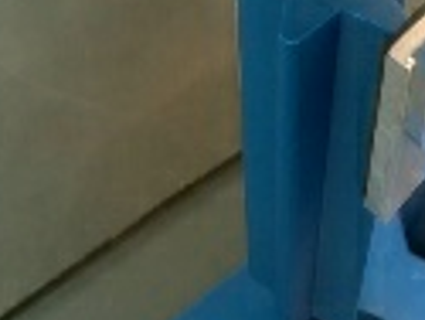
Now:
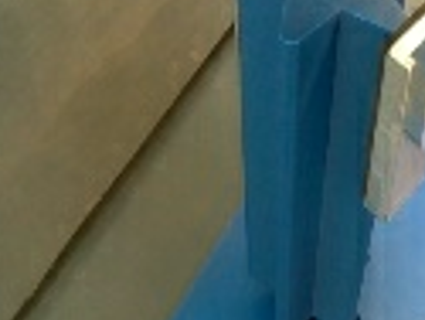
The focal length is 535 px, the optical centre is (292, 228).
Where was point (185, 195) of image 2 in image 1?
hidden
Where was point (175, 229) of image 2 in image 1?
[237, 224]
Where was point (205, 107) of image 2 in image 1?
hidden
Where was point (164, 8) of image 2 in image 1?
hidden
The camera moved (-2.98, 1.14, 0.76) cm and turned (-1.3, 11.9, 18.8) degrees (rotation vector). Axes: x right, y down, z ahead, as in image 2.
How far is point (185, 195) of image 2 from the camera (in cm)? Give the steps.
Match in image 1: hidden, so can't triangulate
Depth ≈ 28.9 cm
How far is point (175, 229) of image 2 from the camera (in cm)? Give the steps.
Match in image 1: (237, 224)
Lens distortion: small
With the camera's turn undone = (237, 224) rotated by (1.3, -11.9, -18.8) degrees = (122, 249)
Disparity in x = 122 - 175 = -53 px
Pixels from centre = 122 - 292 = -170 px
Depth = (focal length * move right - pixels from centre * move ahead) / disparity = (535 * (-2.98) - (-170) * 0.76) / (-53) = (-1594.3 - (-129.2)) / (-53) = -1465.1 / (-53) = 27.6 cm
